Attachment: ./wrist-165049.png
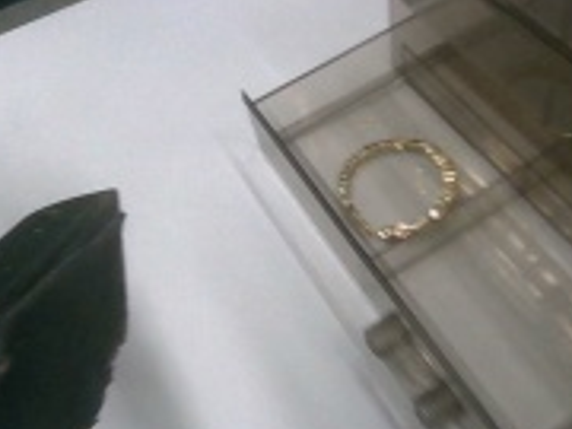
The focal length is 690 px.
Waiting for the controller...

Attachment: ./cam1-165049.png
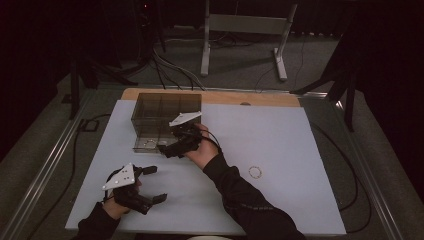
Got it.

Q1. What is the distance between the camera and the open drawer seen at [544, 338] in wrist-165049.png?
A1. About 21.0 cm

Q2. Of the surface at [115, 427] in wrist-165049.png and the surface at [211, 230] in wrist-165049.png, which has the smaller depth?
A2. The surface at [115, 427] in wrist-165049.png

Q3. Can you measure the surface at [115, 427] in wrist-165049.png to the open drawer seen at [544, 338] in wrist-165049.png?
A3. About 13.6 cm

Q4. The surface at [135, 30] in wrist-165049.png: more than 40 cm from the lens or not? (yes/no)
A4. No

